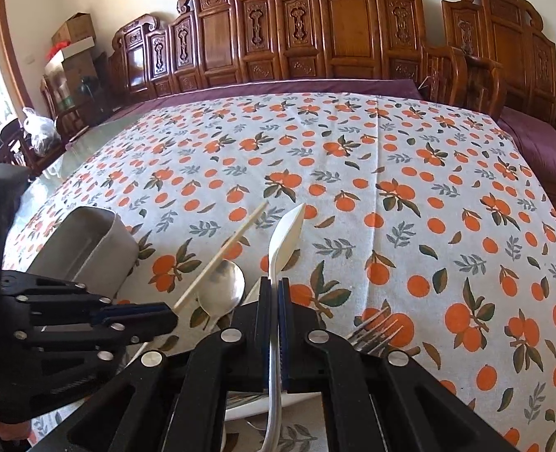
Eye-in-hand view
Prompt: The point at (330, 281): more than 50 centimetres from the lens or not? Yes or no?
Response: No

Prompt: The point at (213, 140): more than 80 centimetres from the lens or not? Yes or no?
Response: No

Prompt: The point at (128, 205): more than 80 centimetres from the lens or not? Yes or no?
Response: No

